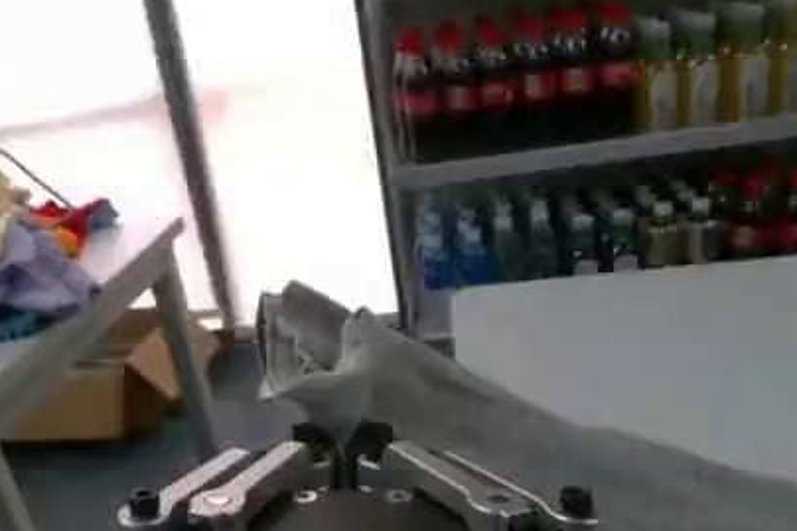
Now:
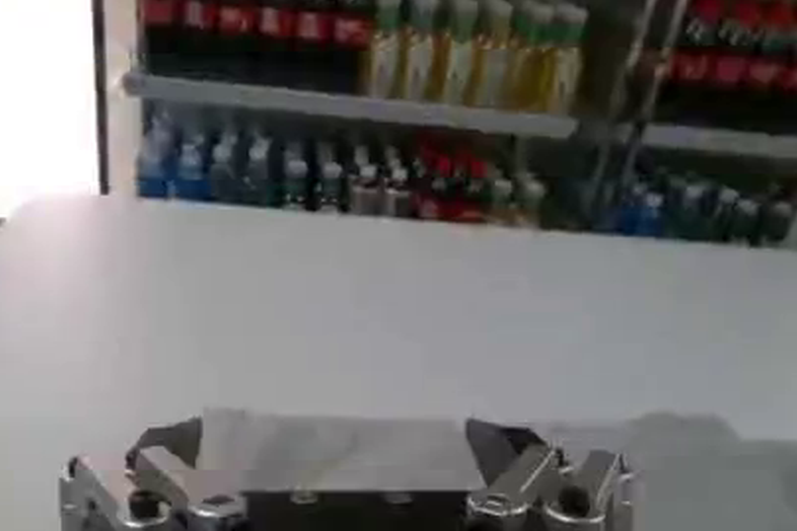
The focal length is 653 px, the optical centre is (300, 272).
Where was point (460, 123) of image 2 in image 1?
[764, 135]
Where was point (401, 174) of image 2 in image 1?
[702, 205]
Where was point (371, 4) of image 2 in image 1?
[638, 41]
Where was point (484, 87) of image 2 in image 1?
[788, 91]
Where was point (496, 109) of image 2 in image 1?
out of view
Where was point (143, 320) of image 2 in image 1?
[666, 398]
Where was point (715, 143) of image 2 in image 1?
out of view
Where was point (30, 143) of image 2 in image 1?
[292, 250]
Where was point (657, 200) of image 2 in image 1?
out of view
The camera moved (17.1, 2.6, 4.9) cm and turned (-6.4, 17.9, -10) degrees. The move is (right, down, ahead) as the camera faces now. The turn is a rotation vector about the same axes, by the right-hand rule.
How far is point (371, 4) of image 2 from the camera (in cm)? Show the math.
In image 1: (638, 41)
Lens distortion: small
Corrected for the turn = (638, 41) rotated by (6.4, -17.9, 10) degrees = (455, 28)
Shift in x = 455 - 371 = 84 px
Pixels from centre = 455 - 300 = 155 px
Depth = (focal length × move right - pixels from centre × move ahead) / shift = (653 × 17.1 - 155 × 4.9) / 84 = (11166.3 - 759.5) / 84 = 10406.8 / 84 = 123.9 cm
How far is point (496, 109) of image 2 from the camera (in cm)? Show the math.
In image 1: out of view, so can't triangulate
Depth by eye ≈ 129.0 cm
